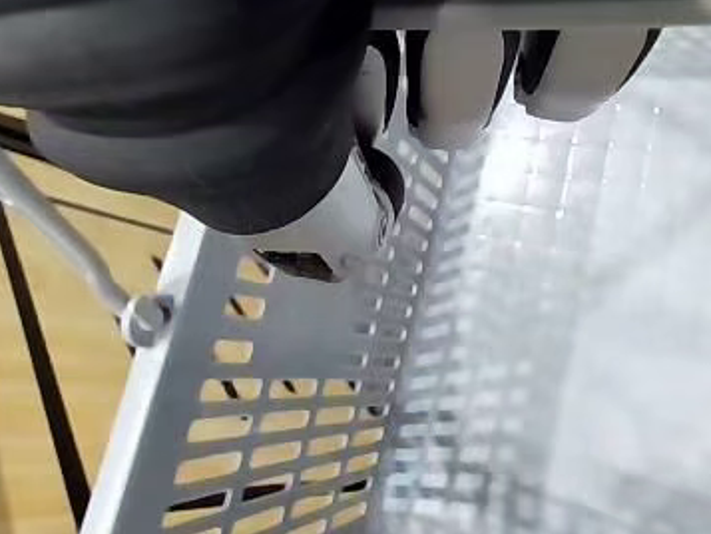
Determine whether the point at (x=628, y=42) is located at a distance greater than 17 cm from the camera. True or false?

False.

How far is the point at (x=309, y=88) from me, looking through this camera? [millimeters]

67 mm.

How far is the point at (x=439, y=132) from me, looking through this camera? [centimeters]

10.9 cm.

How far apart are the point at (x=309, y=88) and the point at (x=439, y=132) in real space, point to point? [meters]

0.047 m.

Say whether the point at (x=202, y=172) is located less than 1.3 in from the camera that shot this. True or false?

False.

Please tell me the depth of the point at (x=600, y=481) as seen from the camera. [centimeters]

30.2 cm.

